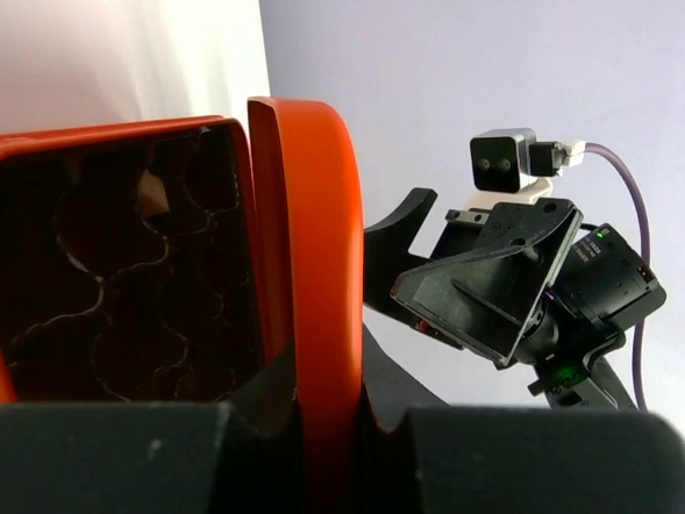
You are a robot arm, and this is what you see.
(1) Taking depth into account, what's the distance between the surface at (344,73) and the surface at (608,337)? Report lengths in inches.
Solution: ~17.9 in
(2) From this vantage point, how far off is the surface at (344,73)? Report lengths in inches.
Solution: ~24.1 in
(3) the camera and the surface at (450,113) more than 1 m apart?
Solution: no
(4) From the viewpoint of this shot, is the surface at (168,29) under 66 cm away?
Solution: yes
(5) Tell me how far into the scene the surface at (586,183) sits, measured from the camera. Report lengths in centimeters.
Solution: ~64.1 cm
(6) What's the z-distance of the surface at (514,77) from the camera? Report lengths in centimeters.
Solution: ~59.7 cm
